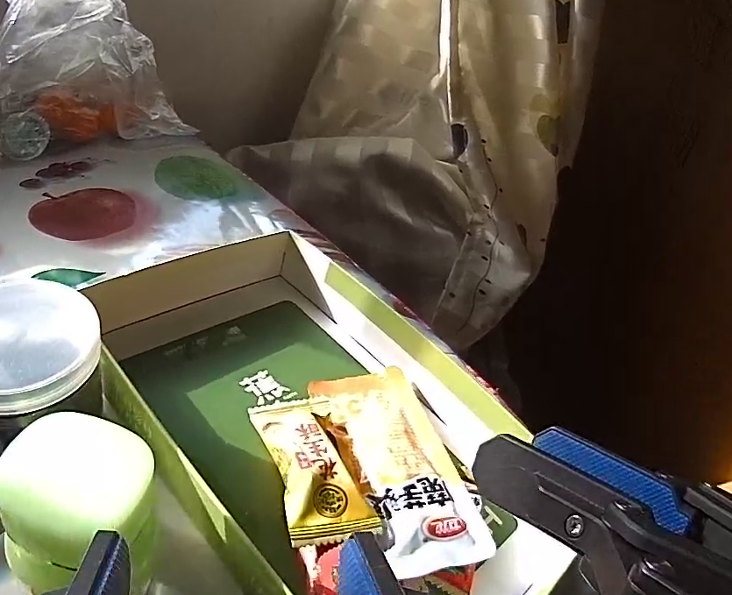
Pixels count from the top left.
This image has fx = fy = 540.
**If I'm looking through this camera, how far away is the pale green jar at [76, 495]? In centimeters, please. A rough figure will do. Answer in JSON.**
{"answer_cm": 13}

**If I'm looking through this camera, how far away is the plastic bag at [57, 66]? In centimeters, please. A rough figure will do. Answer in JSON.**
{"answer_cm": 38}

**If I'm looking through this camera, how far away is the green open box at [227, 527]? In centimeters, please. A rough figure will do. Answer in JSON.**
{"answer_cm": 17}

**If I'm looking through this camera, how far away is the curtain at [460, 82]? In centimeters, please. A rough figure will do. Answer in JSON.**
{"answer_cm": 61}

**If I'm looking through this camera, how far away is the spot at [155, 386]? In centimeters, please. A rough figure will do. Answer in JSON.**
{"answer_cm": 25}

